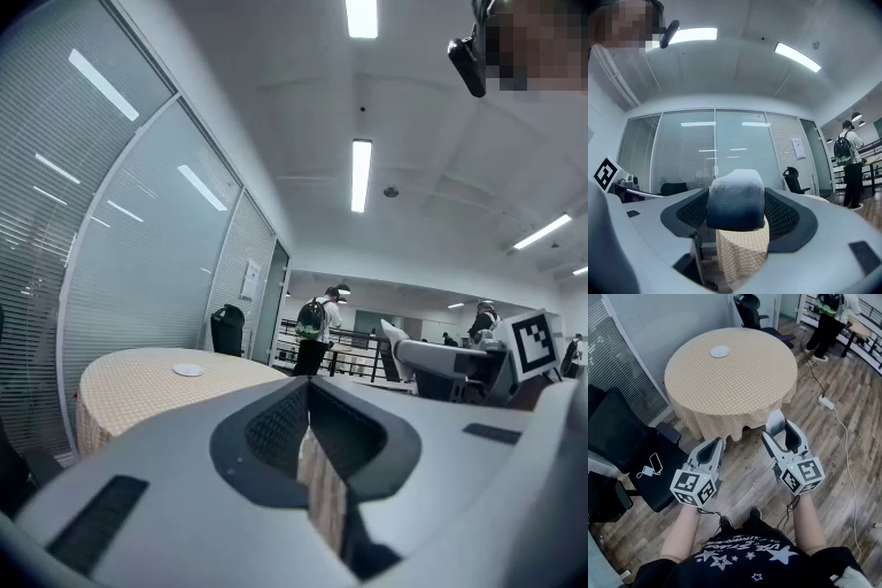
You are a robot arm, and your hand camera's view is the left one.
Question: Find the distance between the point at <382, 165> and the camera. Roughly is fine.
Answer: 86 in.

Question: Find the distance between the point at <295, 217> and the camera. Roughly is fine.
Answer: 134 in.

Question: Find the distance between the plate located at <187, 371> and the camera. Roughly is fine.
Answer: 28 in.

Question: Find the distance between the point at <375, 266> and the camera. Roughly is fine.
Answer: 126 in.

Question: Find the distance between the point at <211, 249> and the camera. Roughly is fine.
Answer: 57 in.

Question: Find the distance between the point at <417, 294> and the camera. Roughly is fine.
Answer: 207 in.

